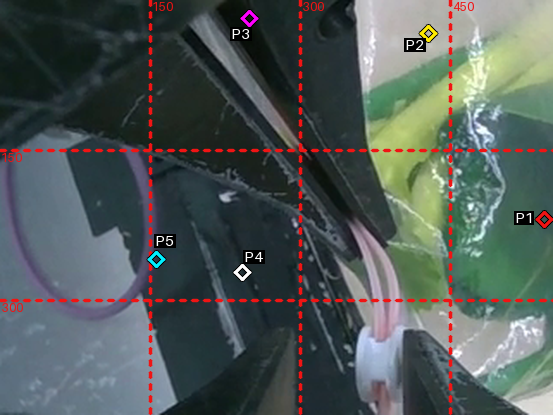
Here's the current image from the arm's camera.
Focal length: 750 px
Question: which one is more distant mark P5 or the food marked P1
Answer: mark P5

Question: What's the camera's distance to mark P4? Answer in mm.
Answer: 470mm

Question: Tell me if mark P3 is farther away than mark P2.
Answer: no

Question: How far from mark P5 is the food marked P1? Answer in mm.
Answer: 317mm

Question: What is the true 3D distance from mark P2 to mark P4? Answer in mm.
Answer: 277mm

